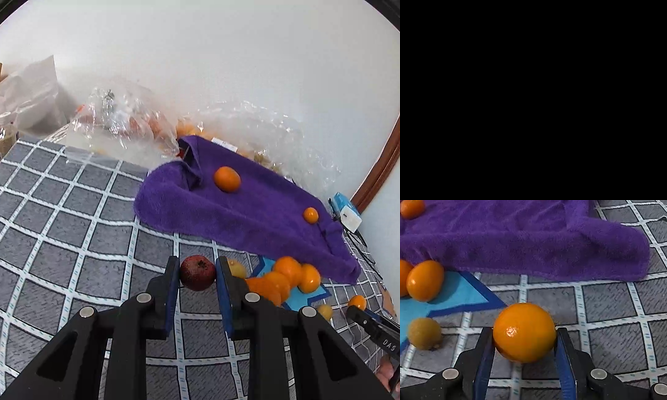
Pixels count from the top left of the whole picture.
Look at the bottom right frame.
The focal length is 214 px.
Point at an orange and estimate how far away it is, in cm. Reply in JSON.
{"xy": [524, 332], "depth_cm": 10.2}
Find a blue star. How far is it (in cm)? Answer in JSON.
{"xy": [451, 295], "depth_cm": 17.7}
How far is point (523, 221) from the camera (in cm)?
22.7
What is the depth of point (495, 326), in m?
0.111
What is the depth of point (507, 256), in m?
0.170
